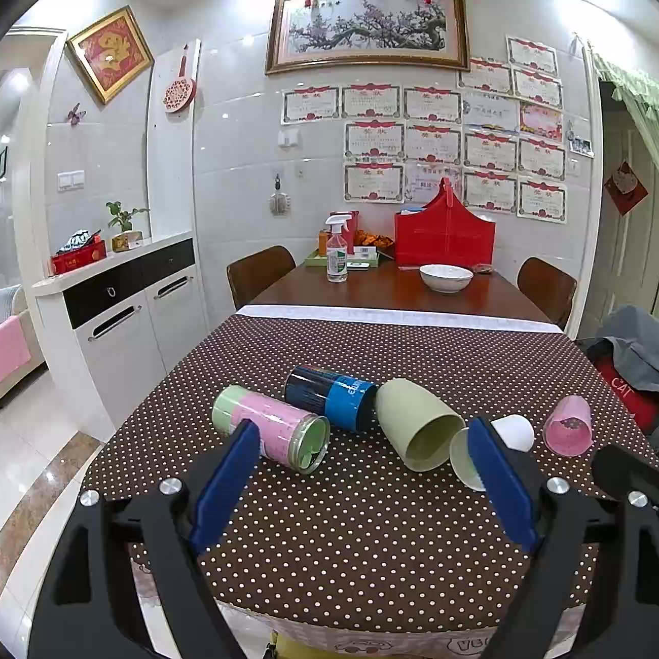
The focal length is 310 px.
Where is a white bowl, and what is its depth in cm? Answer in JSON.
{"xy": [446, 278], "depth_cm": 87.1}
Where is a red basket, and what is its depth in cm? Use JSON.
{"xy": [444, 233], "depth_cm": 118.1}
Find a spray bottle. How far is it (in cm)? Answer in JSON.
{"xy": [337, 256], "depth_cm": 96.4}
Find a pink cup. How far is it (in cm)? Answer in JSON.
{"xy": [569, 426], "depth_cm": 32.9}
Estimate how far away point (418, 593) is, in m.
0.196
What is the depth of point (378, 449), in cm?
36.7
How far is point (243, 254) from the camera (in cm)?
151.9
